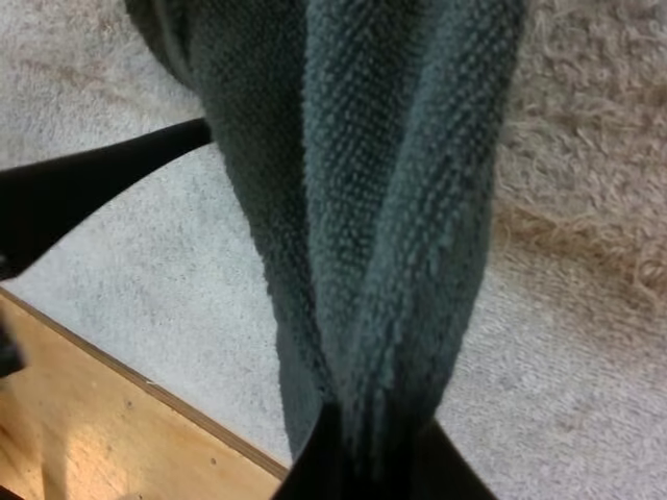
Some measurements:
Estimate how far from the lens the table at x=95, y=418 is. Approx. 13.7 inches.
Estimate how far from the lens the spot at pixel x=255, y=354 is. Approx. 10.1 inches.
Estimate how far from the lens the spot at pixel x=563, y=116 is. Approx. 6.2 inches.
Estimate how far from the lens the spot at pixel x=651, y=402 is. Approx. 6.7 inches.
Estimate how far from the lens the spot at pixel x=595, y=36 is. Approx. 5.8 inches.
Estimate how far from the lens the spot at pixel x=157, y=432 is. Approx. 12.2 inches.
